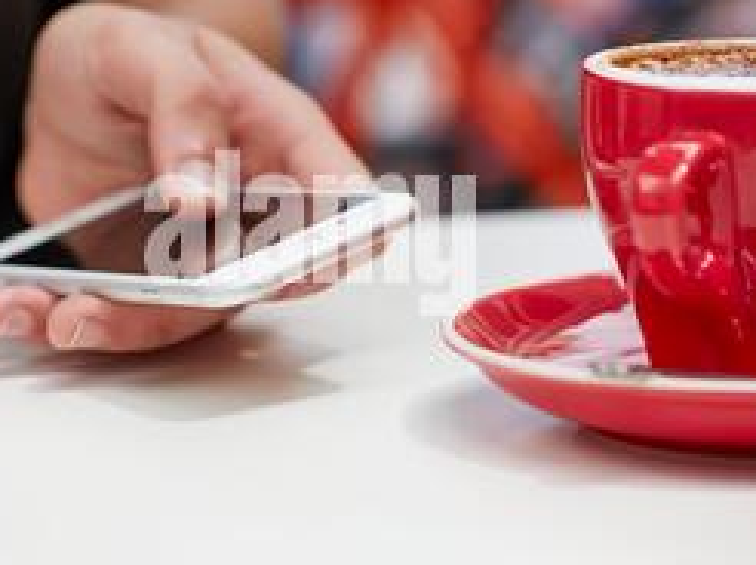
In terms of distance to the camera, which is greater: the surface at column 170, row 486 or the surface at column 244, row 167? Reply in plain English.
It would be the surface at column 244, row 167.
Depth estimate for the white smartphone at column 192, row 247, please. [mm] A rough figure will do. Reply in plain English.
It's about 836 mm away.
Estimate the true distance between the phone screen at column 182, row 237 and the white smartphone at column 192, row 247. [mm] A rough figure will do. Reply in plain English.
The distance is about 10 mm.
Along the viewing direction, how far away is the phone screen at column 182, row 237, in mm? A rough figure will do. Reply in plain English.
Approximately 845 mm.
How far off is the surface at column 253, row 93 from whoever took this picture, in mm? A rough figure will do. Reply in plain English.
That's 897 mm.
Give me the range from the camera to the surface at column 748, row 455. [mm] A rough figure will do. Reply in plain English.
Somewhere near 746 mm.
Give me the direct distance from the surface at column 748, row 455 to the surface at column 170, row 486. [mm] A rough figure will do. Reply in plain English.
They're about 139 mm apart.
Taking depth into account, what's the distance between the surface at column 253, row 93 and the surface at column 244, row 167, in mm? A rough figure will do. Reply in plain English.
Around 22 mm.
